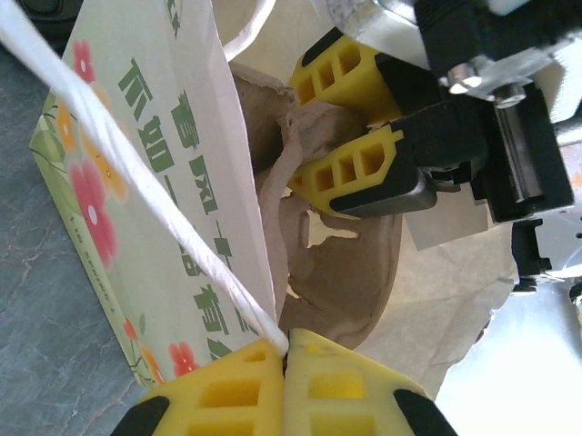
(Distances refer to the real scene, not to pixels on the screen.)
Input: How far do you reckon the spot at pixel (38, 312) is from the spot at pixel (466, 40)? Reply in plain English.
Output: About 12.8 inches.
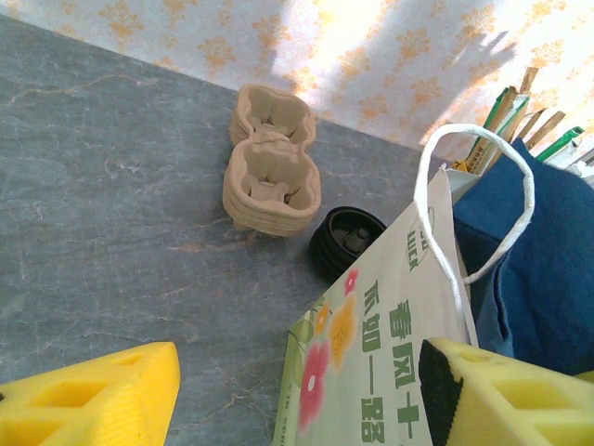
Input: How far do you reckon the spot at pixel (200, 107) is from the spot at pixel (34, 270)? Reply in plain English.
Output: About 12.5 inches.
